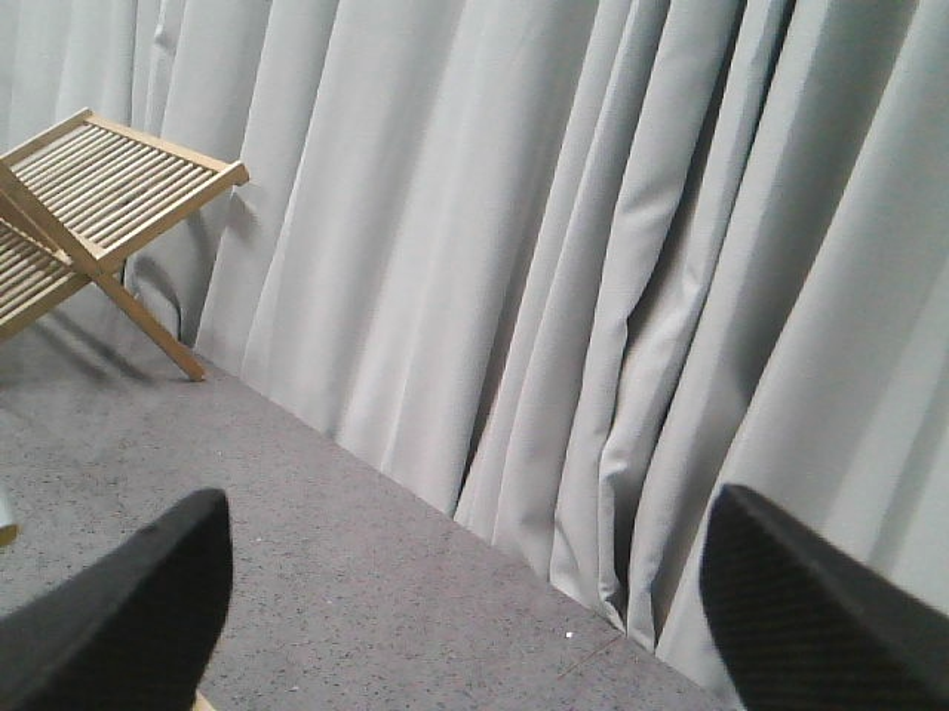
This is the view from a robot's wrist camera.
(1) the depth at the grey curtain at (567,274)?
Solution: ~24.6 inches
